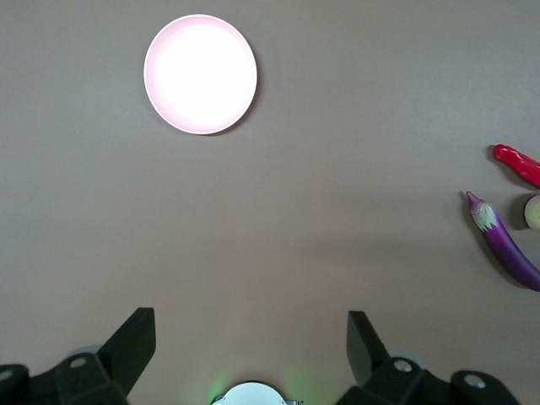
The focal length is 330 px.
is the pink plate thinner than 10 cm across
Yes or no?
Answer: no
I'd like the distance from the camera to the pink plate. (Unit: centimeters) Digits only.
Answer: 57.6
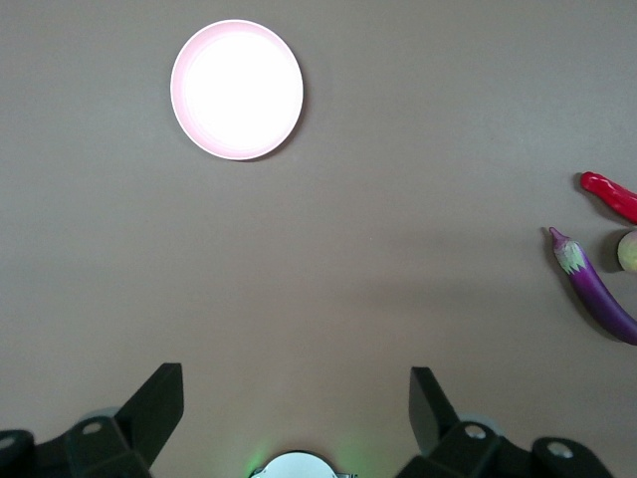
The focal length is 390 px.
I'd like the distance from the camera to the pink plate. (Unit: centimeters) Digits only.
Answer: 58.1
